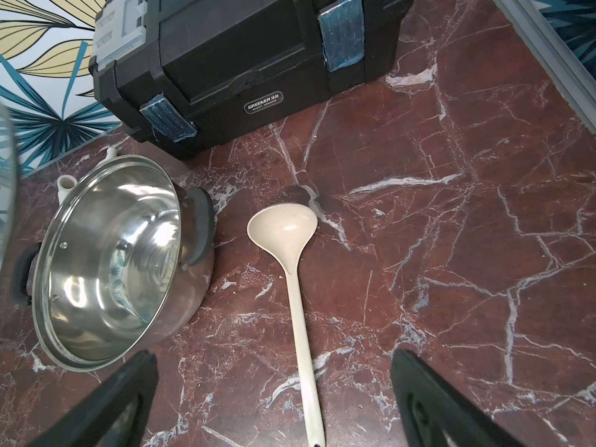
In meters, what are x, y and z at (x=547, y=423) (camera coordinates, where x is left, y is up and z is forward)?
(-0.221, -0.167, 0.255)

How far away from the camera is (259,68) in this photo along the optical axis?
311 millimetres

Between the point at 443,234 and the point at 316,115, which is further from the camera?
the point at 316,115

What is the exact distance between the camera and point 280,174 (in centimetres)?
39.5

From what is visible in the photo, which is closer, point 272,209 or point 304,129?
point 272,209

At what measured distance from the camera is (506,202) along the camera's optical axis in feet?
1.014

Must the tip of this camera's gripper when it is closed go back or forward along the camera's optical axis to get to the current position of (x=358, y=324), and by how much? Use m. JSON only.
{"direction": "forward", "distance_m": 0.219}

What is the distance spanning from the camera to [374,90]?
38.9cm

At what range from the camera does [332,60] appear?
320 mm

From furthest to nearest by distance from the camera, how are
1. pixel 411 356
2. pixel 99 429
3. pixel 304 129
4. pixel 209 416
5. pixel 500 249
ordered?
1. pixel 304 129
2. pixel 209 416
3. pixel 500 249
4. pixel 411 356
5. pixel 99 429

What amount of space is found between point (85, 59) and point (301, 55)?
0.449m

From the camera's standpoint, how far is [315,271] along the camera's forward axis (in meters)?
0.343

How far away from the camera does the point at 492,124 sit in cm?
33.4

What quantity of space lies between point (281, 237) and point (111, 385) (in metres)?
0.272

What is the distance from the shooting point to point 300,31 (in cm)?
28.9

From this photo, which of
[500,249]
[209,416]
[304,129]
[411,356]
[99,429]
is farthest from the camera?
[304,129]

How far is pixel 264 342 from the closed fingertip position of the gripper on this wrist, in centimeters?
26.3

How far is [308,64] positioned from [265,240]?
218 mm

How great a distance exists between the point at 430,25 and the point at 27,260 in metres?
0.684

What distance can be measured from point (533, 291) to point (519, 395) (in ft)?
0.308

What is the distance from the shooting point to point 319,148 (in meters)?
0.388

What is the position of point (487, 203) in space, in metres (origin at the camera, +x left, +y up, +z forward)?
(-0.213, 0.022, 0.313)

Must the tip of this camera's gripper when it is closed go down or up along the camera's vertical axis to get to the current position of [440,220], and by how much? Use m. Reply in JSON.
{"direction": "up", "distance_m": 0.053}

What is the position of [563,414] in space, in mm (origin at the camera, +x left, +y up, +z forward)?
(-233, -158, 255)

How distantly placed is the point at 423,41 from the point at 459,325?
1.195 feet

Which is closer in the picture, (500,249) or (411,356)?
(411,356)

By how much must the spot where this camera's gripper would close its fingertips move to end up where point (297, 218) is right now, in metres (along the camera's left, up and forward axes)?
(-0.008, 0.056, 0.233)
